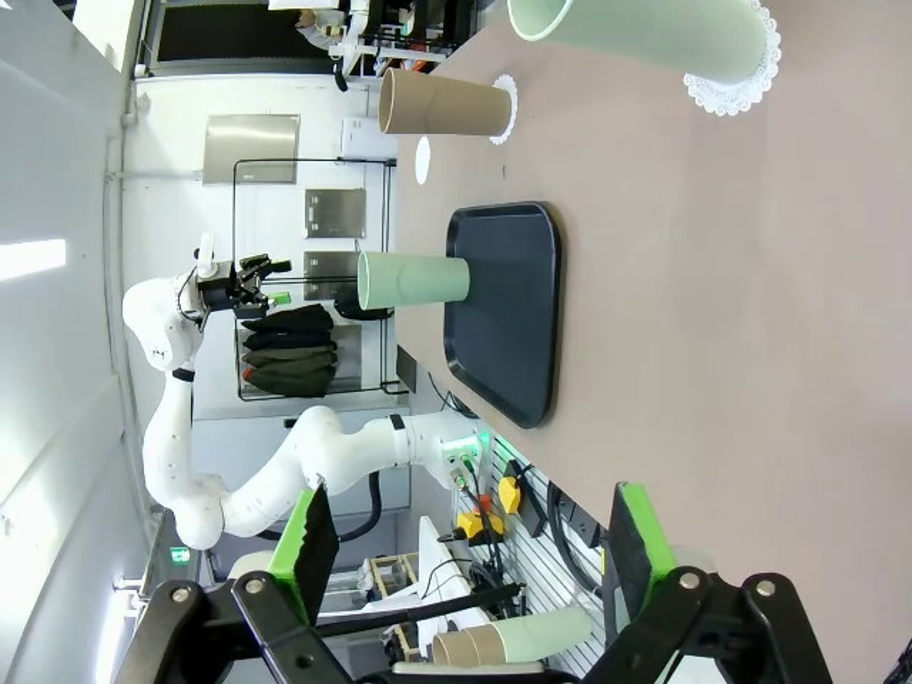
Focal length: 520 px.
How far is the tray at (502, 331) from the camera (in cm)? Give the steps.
Physical size ≈ 26.4 cm
Opposite edges: (498, 410), (505, 206)
Size in the image = √((505 − 498)² + (410 − 206)²) = 204 px
Distance = focal length × physical size ÷ size in the image = 520 × 26.4 ÷ 204 = 67.3 cm
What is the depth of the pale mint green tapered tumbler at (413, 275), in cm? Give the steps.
Physical size ≈ 7.1 cm
Opposite edges: (413, 255), (413, 304)
Size in the image = 304 − 255 = 49 px
Distance = focal length × physical size ÷ size in the image = 520 × 7.1 ÷ 49 = 75.3 cm
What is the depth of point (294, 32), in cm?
379.5
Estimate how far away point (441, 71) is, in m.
0.83
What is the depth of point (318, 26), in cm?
310.2
